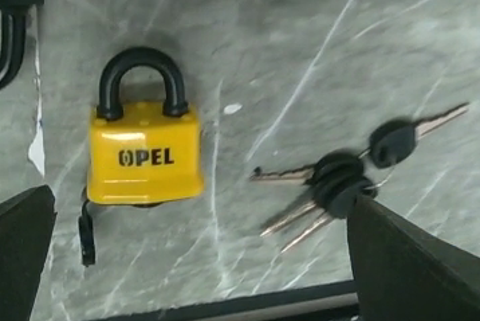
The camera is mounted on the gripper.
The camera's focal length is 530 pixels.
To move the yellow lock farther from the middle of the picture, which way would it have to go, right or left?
left
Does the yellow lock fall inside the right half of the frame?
no
